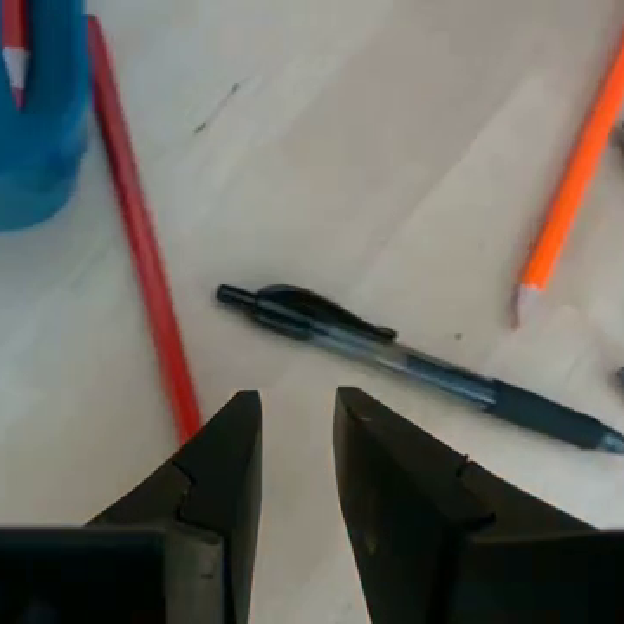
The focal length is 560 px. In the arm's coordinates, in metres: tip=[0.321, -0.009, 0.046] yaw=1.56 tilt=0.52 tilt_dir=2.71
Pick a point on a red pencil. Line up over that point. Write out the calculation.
Red pencil: pixel (137, 227)
Going straight down, the gripper lands at: (229, 406)
Gap right in the picture ≈ -0.027 m
Gap up in the picture ≈ 0.048 m
Picture right, in the arm's axes = (cos(yaw), sin(yaw)) = (cos(1.56), sin(1.56)) = (0.011, 1.000)
Picture up, in the arm's axes = (-sin(yaw), cos(yaw)) = (-1.000, 0.011)
Move = gap right × picture right + gap up × picture up = -0.027 × (0.011, 1.000) + 0.048 × (-1.000, 0.011) = (-0.048, -0.026) m
Goal = tip + move = (0.321, -0.009) + (-0.048, -0.026) = (0.273, -0.035) m
Distance to move = √((-0.048)² + (-0.026)²) = 0.055 m
Lined up already (within 0.02 m)? 0.055 ≥ 0.02, so no
